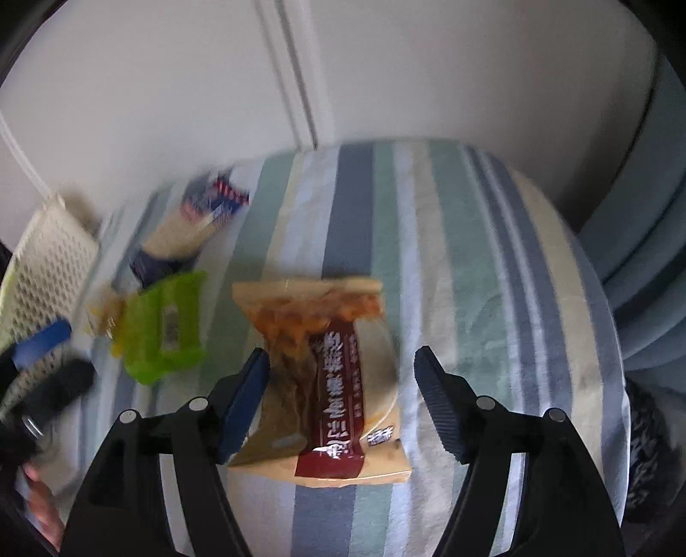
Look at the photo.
What distance separates point (346, 196) from the camera? Answer in centimeters. Roughly is fine. Reply in plain English.
Answer: 18 centimetres.
Of point (519, 470) and point (468, 184), which sits deeper in the scene? Reply in plain English.
Answer: The farther one is point (468, 184).
Where along the depth axis is point (450, 172), counting from the camera? Answer in centimeters. Roughly is fine. Reply in plain English.
Answer: That's 18 centimetres.
From the camera, how far is point (294, 223)? Answer in centimeters. Roughly is fine. Reply in plain English.
Answer: Point (294, 223) sits about 18 centimetres away.
What depth does the camera see point (338, 120) at? Answer in centimeters. Roughly is fine. Reply in plain English.
Answer: Around 19 centimetres.
So how far away from us is point (414, 200) in this picture? Answer in centimeters. Roughly is fine. Reply in plain English.
Answer: It's about 17 centimetres away.
How far off is point (346, 196) from point (468, 184)? Answer in centimeters. Roughly is fine. Reply in plain English.
Answer: Around 9 centimetres, point to point.
